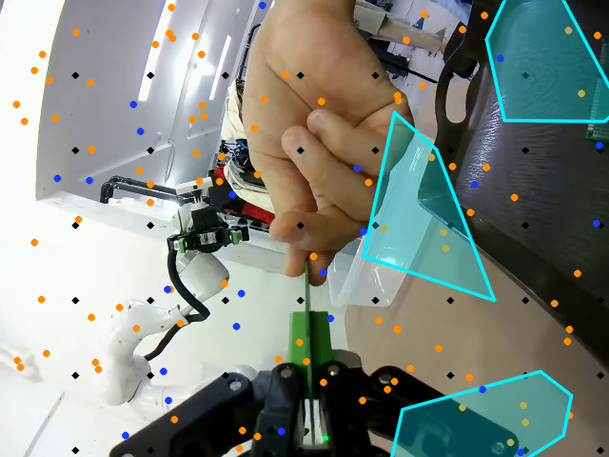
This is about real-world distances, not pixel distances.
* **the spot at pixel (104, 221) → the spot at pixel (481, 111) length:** 1.99 meters
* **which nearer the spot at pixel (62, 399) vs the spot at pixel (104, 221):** the spot at pixel (104, 221)
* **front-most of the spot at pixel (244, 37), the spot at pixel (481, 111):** the spot at pixel (481, 111)
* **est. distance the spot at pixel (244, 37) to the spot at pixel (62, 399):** 6.16 meters
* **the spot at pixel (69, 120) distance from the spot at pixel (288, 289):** 1.82 meters
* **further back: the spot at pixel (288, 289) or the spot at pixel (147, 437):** the spot at pixel (288, 289)
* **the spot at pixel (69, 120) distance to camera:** 1.82 meters
